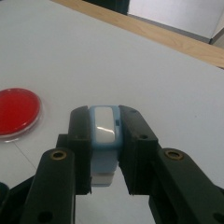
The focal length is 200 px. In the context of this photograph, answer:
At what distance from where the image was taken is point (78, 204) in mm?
180

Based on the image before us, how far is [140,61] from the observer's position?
33.9 centimetres

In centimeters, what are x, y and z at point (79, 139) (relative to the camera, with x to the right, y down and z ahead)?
(-1.2, 1.0, 7.3)

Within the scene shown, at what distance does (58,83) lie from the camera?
0.291 metres

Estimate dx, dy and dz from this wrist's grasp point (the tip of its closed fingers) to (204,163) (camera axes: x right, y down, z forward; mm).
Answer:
(98, 46, 106)

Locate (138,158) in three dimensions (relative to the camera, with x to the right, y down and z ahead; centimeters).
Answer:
(0.9, 1.7, 7.5)

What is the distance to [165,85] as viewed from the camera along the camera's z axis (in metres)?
0.301

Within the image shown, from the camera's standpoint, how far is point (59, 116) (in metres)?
0.248

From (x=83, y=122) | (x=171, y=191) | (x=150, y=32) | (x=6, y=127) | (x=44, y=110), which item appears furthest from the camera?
(x=150, y=32)

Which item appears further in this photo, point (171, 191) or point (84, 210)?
point (84, 210)

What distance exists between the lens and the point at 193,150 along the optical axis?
228 millimetres

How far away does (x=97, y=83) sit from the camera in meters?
0.295

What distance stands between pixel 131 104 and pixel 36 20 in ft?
1.033

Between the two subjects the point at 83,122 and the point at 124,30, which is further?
the point at 124,30

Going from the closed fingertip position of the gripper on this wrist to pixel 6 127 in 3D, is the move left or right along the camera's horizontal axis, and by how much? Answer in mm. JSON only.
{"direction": "left", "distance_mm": 113}

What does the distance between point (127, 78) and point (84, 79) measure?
0.064 m

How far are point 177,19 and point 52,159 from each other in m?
1.722

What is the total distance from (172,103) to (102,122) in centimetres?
20.4

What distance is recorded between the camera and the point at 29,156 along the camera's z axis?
8.14 inches

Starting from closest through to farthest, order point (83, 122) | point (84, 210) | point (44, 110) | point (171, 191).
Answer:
point (171, 191) < point (83, 122) < point (84, 210) < point (44, 110)

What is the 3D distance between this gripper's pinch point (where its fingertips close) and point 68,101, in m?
0.164

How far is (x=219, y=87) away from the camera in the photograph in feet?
0.995

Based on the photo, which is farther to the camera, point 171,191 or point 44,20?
point 44,20

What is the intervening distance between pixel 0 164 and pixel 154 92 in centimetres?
21.1

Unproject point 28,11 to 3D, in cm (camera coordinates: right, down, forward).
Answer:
(-20.0, -24.0, 46.1)

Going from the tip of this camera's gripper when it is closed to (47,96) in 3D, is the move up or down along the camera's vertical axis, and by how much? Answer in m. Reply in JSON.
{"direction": "up", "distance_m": 0.028}

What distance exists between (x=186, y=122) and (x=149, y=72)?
0.103 m
